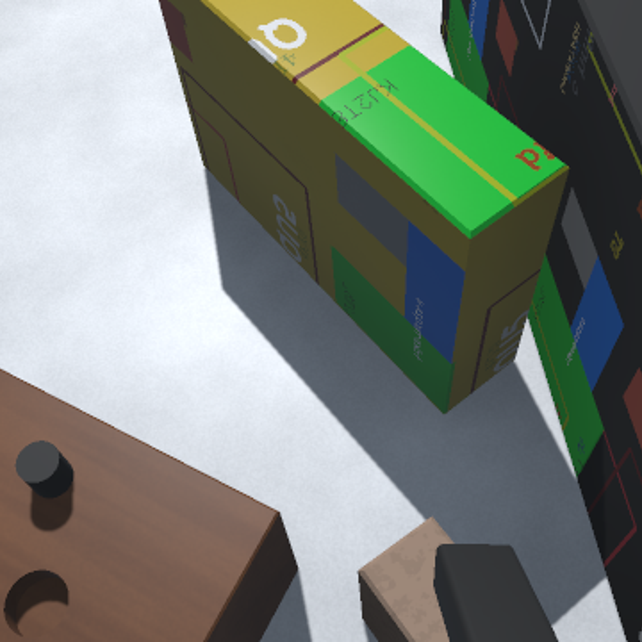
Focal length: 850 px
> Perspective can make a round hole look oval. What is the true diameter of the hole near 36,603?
around 0.012 metres
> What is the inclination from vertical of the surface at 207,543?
around 90°
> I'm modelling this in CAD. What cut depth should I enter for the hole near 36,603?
around 0.006 metres
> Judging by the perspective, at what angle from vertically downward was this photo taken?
around 31°
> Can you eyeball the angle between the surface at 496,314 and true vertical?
around 0°
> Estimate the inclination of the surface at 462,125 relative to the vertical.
around 90°
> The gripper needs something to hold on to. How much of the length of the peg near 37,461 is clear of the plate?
around 0.009 metres
